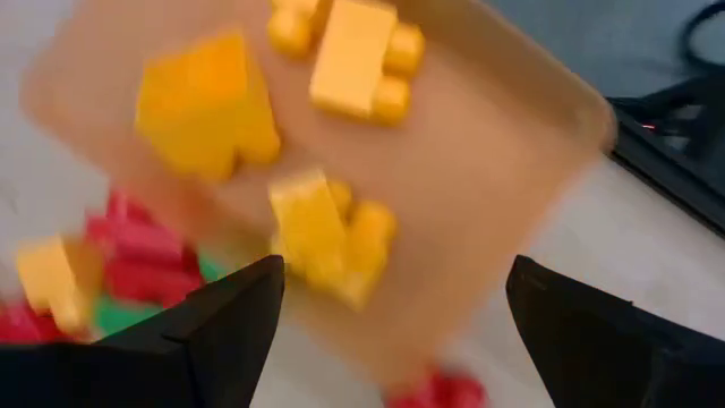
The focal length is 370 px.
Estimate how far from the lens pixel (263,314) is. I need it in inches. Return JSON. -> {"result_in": 3.4}
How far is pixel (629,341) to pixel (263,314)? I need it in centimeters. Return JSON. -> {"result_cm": 7.5}
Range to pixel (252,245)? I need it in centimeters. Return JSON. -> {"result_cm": 24.7}
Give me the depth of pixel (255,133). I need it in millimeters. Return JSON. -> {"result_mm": 231}
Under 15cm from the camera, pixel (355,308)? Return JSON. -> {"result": false}
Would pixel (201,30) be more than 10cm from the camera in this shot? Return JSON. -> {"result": true}
